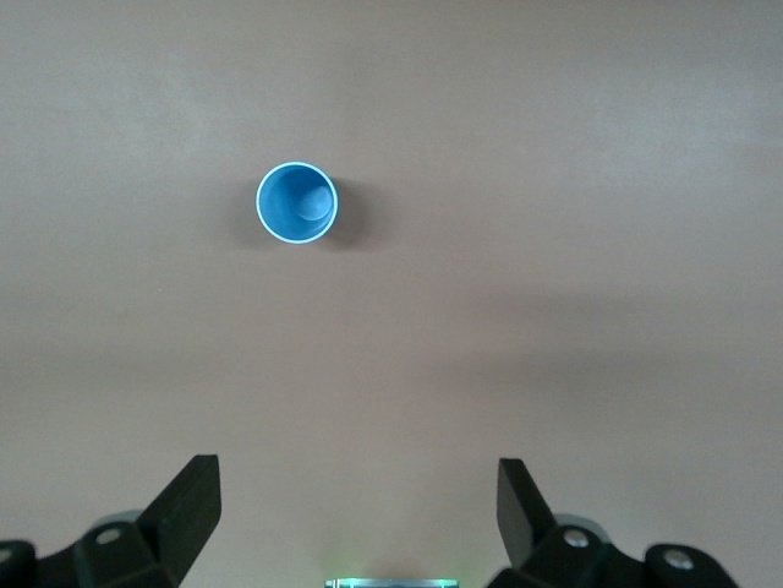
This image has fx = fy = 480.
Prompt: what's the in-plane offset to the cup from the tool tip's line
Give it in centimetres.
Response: left 9.9cm; up 13.1cm

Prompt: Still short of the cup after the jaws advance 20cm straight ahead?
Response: yep

